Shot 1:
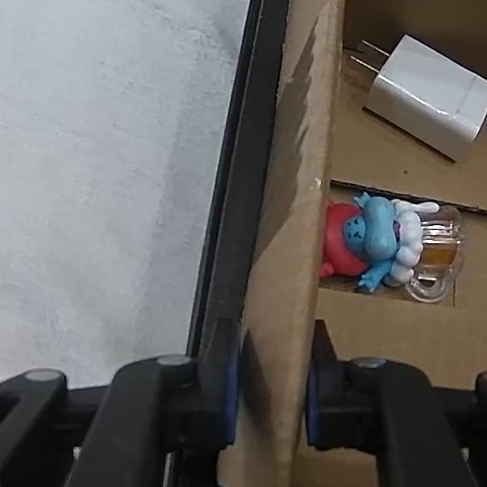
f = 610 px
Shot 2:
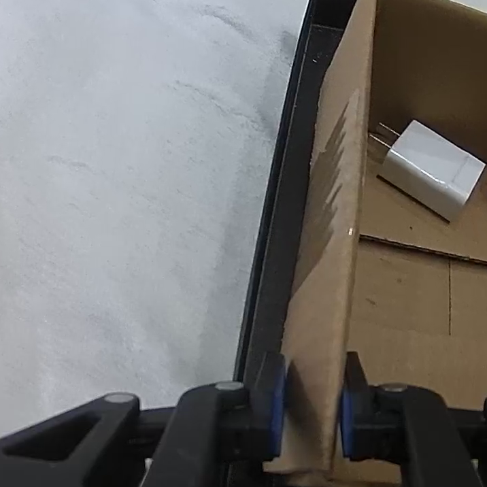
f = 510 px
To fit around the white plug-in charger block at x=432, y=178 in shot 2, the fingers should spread 47 millimeters.
